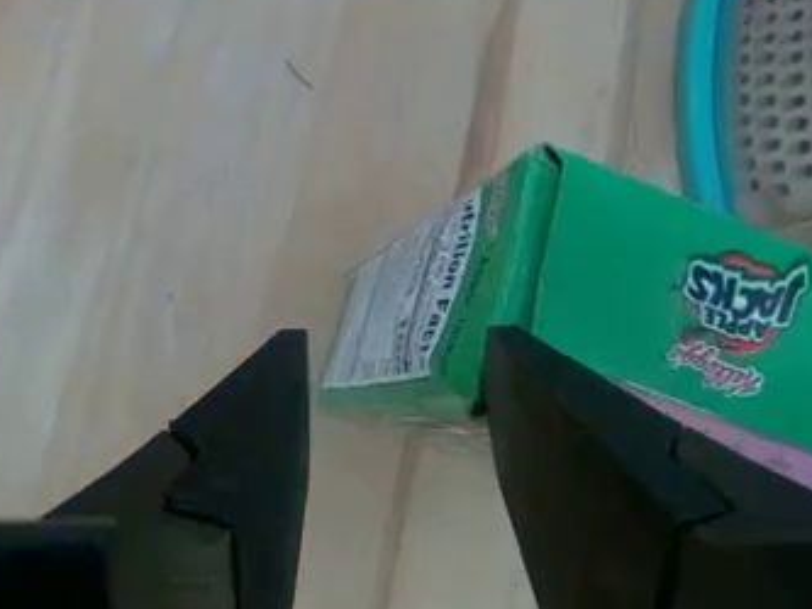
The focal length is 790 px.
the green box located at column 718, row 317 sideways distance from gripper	0.050 metres right
